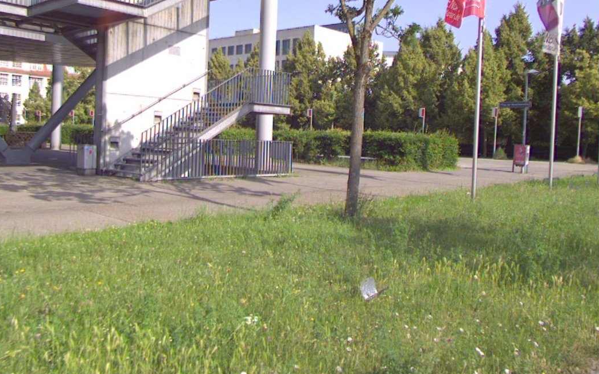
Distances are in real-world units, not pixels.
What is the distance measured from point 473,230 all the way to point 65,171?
41.8 feet

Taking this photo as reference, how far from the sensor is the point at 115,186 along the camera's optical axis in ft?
43.1

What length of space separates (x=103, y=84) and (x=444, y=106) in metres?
45.0

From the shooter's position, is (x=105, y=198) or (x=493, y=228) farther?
(x=105, y=198)

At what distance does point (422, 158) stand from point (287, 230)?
18.4m

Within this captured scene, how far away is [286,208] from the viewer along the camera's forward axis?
32.3 feet

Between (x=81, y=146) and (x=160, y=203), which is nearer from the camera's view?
(x=160, y=203)

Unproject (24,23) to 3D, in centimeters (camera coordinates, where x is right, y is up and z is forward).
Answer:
(-761, 436, 1475)

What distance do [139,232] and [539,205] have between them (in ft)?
26.3

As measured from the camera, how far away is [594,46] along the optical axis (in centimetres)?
4903

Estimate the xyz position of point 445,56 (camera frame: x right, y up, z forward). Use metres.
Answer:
(13.80, 12.10, 56.06)

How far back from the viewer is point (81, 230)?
6.85m

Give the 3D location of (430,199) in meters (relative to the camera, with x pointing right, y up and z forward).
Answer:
(2.79, -0.23, 12.84)

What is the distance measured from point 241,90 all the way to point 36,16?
25.4ft

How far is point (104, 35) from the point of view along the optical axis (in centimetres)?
1496

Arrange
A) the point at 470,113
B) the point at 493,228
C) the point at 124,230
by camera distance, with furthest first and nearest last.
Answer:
1. the point at 470,113
2. the point at 493,228
3. the point at 124,230

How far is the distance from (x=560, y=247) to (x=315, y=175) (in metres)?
12.5

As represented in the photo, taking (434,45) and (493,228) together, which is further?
(434,45)

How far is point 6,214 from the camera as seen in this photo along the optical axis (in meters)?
8.54

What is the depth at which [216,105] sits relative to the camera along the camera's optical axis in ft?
59.0

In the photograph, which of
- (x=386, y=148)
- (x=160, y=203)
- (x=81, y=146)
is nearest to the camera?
(x=160, y=203)

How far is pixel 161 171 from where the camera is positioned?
14.5 m

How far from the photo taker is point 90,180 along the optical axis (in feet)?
46.8
